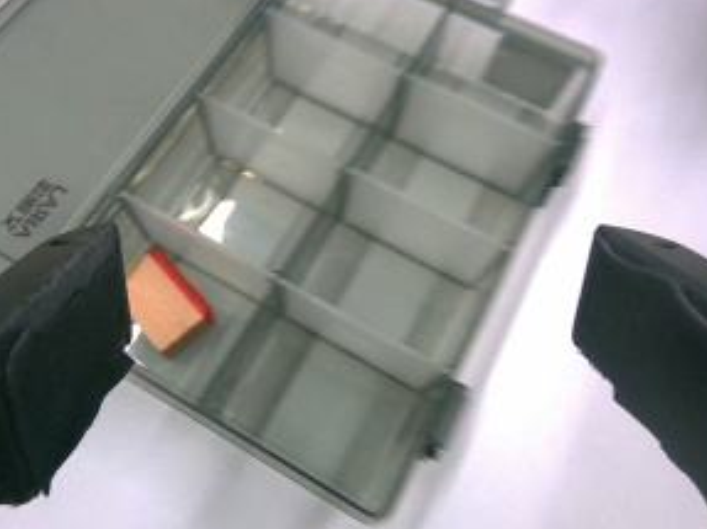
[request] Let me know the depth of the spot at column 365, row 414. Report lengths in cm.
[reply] Somewhere near 20.1 cm.
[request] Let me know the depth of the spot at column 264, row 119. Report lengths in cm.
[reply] Somewhere near 24.6 cm.
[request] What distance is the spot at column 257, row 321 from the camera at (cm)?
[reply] It's 19.8 cm away.
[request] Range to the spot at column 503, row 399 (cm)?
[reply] 20.9 cm from the camera.
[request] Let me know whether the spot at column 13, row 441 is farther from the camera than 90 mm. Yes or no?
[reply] no
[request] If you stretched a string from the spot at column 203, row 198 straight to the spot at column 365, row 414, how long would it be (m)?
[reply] About 0.113 m.
